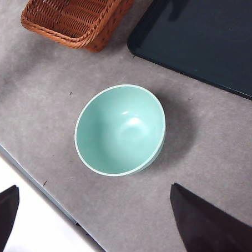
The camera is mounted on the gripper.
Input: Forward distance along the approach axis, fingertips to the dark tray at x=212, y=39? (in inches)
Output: 10.3 inches
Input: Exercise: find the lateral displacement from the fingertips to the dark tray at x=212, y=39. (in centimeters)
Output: 16.1 centimeters to the right
